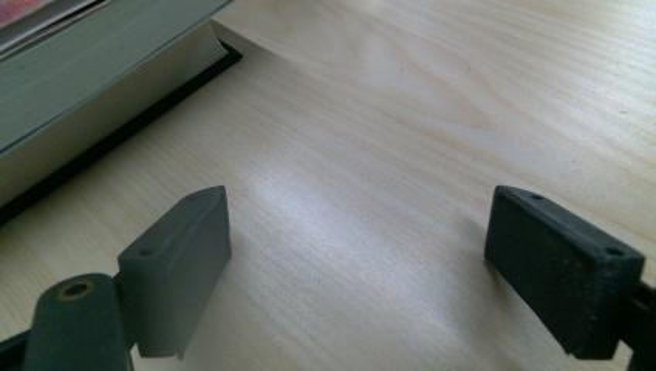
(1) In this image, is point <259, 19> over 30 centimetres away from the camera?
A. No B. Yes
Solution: A.
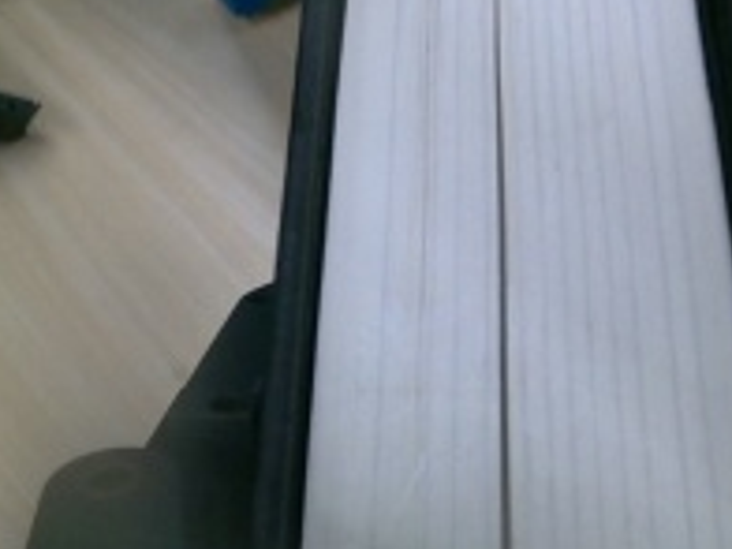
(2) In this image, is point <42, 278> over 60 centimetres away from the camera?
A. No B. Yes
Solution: A.
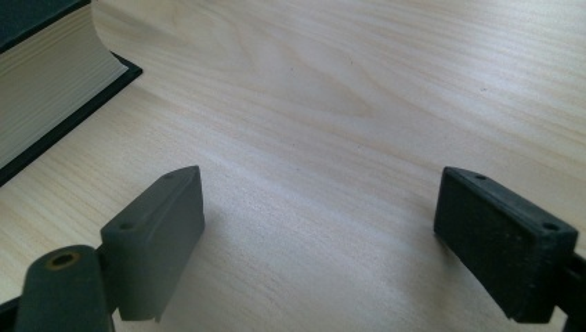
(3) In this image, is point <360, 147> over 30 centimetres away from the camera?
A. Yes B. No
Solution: B.
